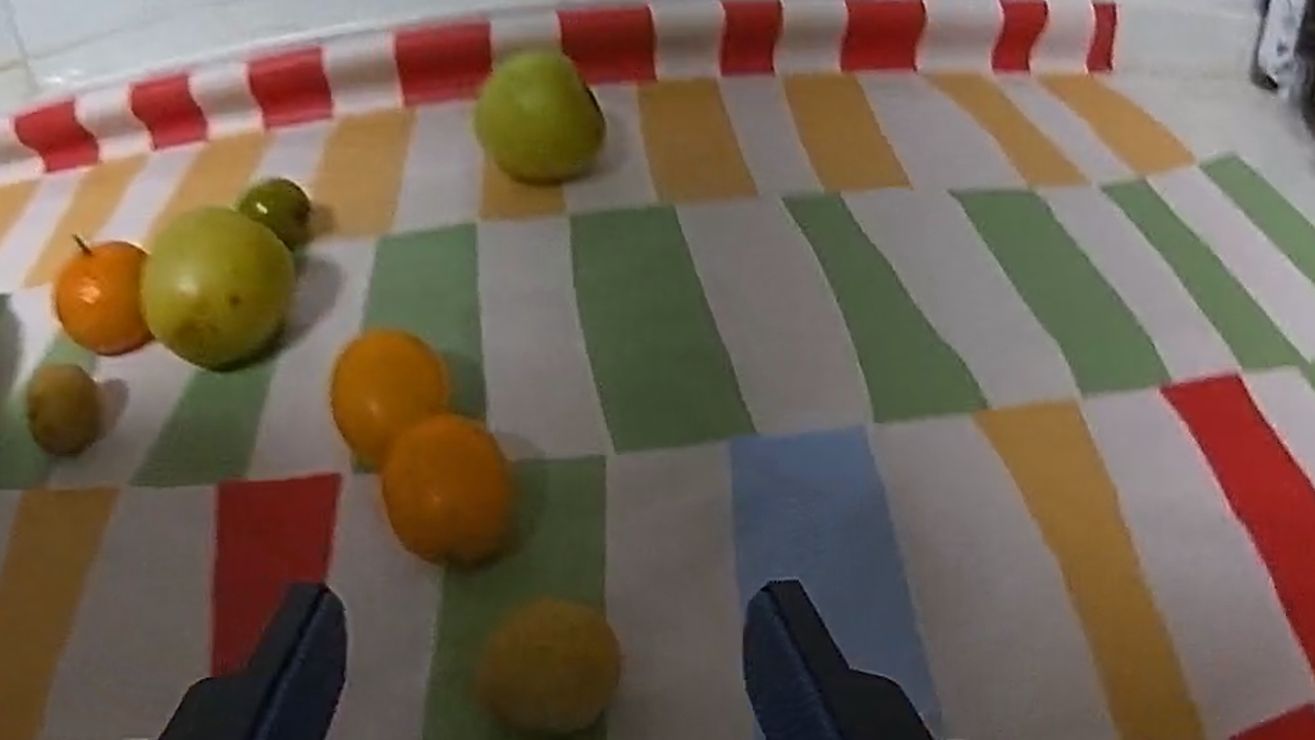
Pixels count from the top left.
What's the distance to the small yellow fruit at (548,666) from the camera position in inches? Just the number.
6.1
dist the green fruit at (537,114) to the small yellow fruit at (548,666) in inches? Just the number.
8.1
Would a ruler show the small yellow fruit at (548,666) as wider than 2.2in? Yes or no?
No.
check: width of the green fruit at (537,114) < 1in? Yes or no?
No.
